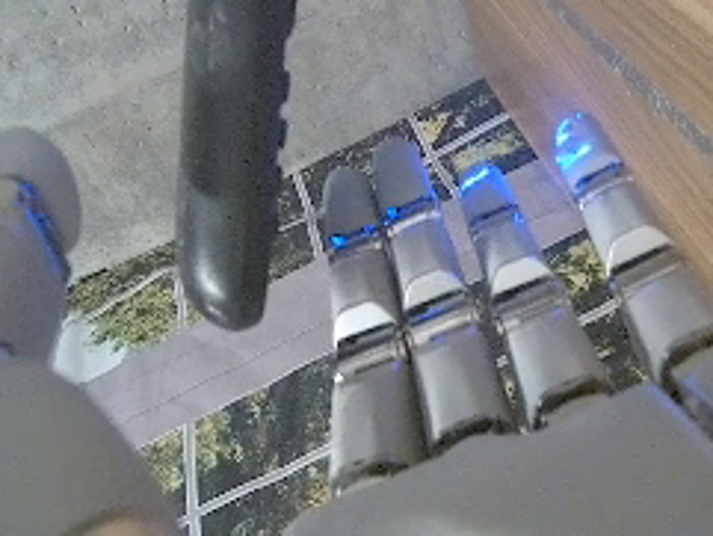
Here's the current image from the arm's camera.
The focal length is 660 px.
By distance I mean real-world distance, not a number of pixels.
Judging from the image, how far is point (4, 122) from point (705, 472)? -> about 1037 millimeters
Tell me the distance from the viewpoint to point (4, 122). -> about 956 millimeters
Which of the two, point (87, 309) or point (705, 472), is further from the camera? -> point (87, 309)
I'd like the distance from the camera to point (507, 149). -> about 900 millimeters
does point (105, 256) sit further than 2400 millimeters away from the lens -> no
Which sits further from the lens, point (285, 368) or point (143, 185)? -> point (143, 185)
